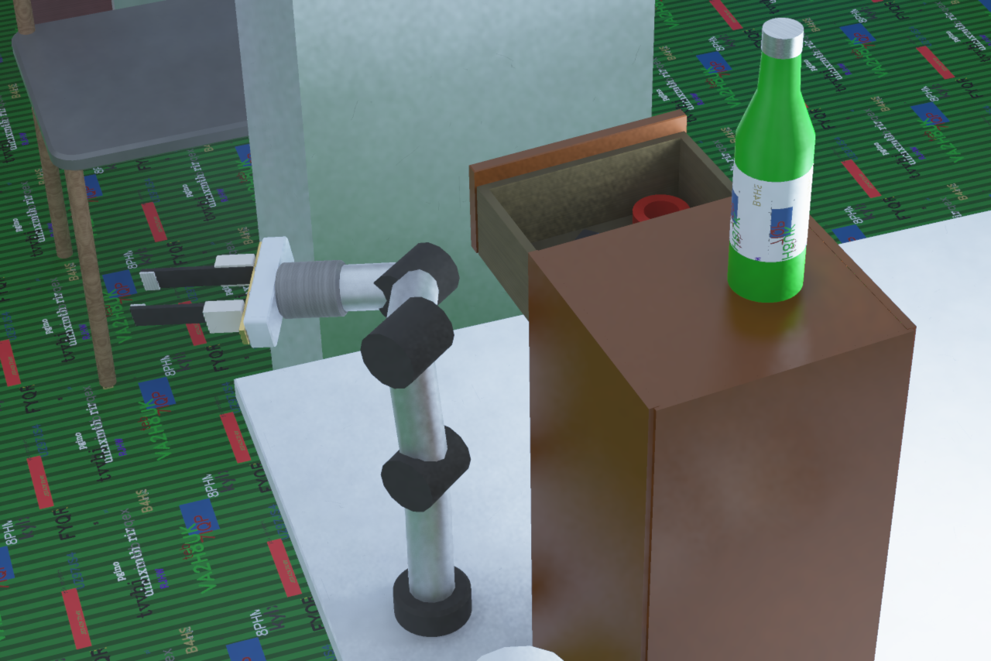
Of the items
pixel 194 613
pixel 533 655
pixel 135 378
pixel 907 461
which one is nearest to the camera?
pixel 533 655

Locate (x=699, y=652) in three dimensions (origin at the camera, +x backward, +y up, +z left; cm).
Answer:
(-185.8, -26.6, -16.8)

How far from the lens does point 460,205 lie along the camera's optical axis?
307.2 centimetres

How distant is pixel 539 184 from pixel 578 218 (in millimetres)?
62

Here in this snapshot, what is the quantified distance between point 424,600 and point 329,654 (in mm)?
1094

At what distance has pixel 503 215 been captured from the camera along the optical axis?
1912 millimetres

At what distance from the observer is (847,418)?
1.76 metres

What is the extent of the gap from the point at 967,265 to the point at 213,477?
1.38m

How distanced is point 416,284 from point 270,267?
170 millimetres

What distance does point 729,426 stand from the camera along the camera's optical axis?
171.3cm

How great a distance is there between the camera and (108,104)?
3544mm

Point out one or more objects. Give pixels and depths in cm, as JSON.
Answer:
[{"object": "bottle", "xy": [773, 175], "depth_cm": 169.3}]

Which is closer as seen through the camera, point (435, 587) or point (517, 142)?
point (435, 587)

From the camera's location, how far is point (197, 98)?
3.55 m

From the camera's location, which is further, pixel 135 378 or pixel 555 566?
pixel 135 378

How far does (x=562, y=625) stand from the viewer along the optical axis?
200.7cm

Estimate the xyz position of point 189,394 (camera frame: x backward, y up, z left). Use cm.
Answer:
(-370.0, -10.5, 50.3)

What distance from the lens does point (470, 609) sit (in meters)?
2.20
